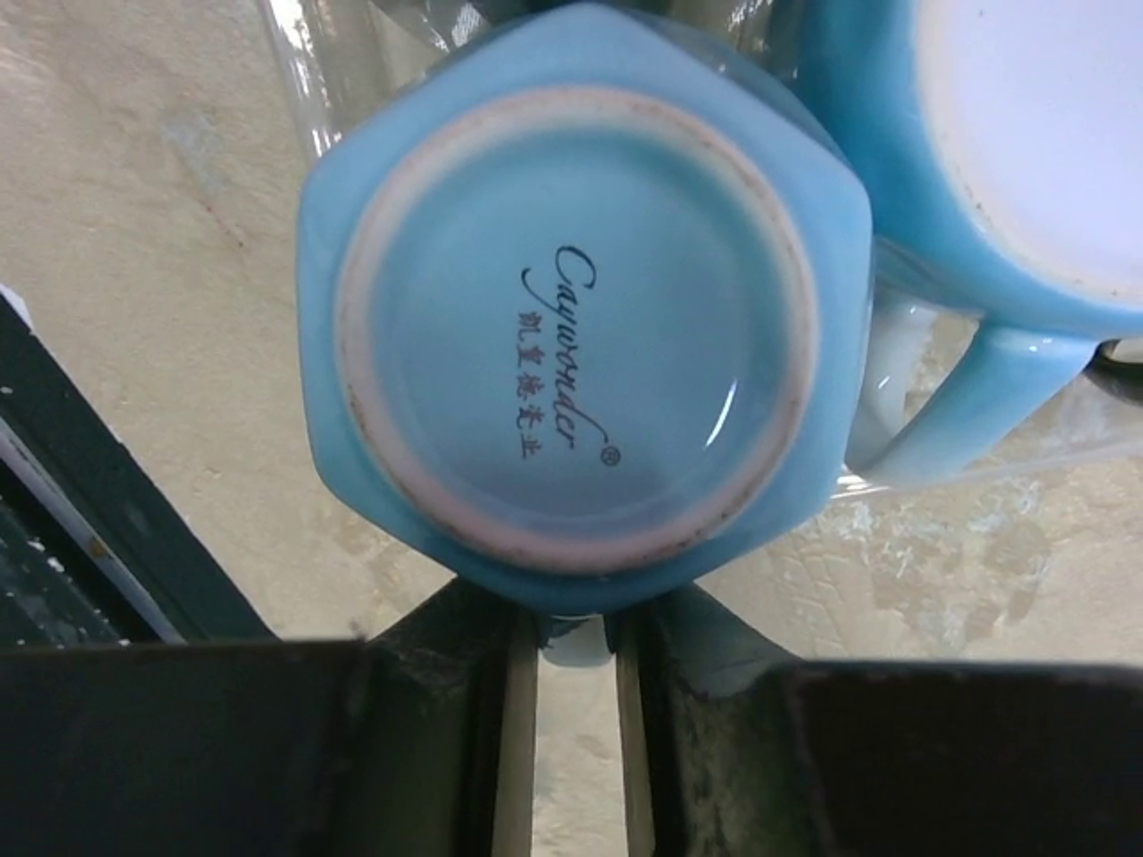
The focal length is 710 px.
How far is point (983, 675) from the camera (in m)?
0.033
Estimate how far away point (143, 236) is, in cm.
17.9
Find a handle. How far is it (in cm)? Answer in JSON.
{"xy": [1009, 370], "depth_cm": 10.3}
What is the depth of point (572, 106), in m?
0.064
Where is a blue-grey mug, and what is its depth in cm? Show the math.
Location: (584, 257)
Endpoints: (299, 309), (868, 309)
Size in the image = 868 − 299 = 569 px
True size ≈ 5.8 cm
Depth = focal length × true size / size in the image = 710 × 5.8 / 569 = 7.2 cm
